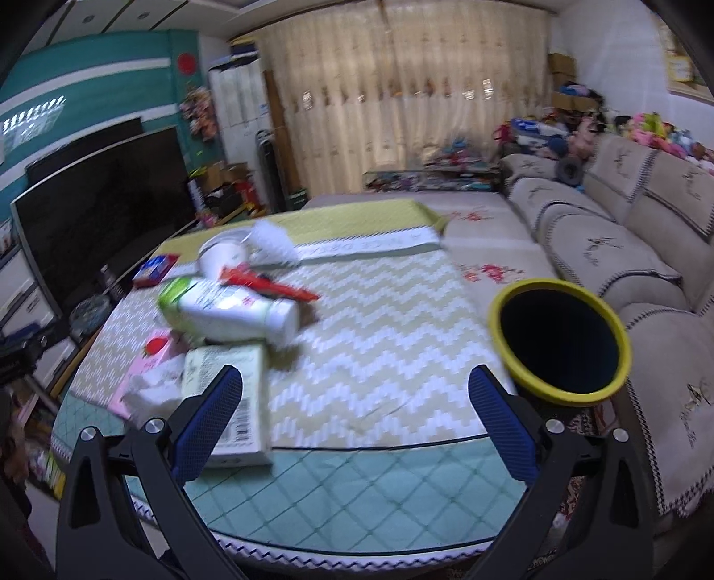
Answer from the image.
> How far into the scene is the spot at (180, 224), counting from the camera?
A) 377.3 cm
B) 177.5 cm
B
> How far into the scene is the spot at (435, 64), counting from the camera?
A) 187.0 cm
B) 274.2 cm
A
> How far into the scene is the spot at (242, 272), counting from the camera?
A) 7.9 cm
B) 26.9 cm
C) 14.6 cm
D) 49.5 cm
B
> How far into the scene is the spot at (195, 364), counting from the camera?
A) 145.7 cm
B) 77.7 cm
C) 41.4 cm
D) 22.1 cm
D
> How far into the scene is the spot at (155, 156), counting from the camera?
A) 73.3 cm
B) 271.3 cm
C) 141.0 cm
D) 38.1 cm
C
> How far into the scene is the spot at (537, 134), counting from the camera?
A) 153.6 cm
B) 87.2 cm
A
